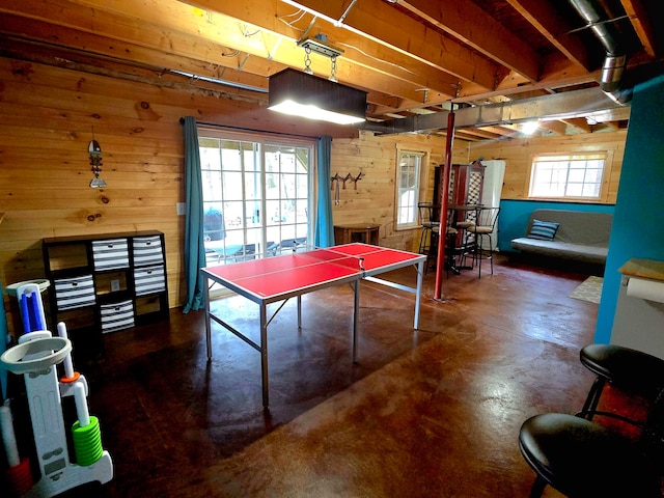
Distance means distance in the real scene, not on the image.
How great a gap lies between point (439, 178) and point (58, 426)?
22.5ft

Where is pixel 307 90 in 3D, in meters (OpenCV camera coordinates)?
(-0.15, -0.98, 2.09)

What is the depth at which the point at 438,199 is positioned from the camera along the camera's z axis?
275 inches

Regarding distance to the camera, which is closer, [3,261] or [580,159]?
[3,261]

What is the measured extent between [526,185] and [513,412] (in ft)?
20.2

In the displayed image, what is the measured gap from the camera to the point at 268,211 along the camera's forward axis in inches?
182

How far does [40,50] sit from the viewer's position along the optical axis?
2.82 metres

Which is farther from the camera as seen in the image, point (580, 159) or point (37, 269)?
point (580, 159)

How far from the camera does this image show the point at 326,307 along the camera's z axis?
4023 millimetres

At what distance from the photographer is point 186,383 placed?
2.45m

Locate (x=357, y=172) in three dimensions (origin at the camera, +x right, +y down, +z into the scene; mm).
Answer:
(425, -1275, 5621)

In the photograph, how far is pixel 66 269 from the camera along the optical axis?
3139mm

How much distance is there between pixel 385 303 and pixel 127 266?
2850 millimetres

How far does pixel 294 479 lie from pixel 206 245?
3.06 meters

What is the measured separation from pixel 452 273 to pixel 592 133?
12.1 ft

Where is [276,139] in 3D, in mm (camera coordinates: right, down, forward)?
(-735, -1449, 4449)

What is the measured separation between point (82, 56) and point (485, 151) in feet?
24.1

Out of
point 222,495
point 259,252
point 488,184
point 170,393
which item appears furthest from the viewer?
point 488,184

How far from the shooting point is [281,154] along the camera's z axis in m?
4.63

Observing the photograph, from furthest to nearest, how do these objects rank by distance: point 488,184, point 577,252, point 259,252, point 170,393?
point 488,184, point 577,252, point 259,252, point 170,393

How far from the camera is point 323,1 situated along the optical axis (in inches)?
74.7

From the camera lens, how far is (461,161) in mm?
7766
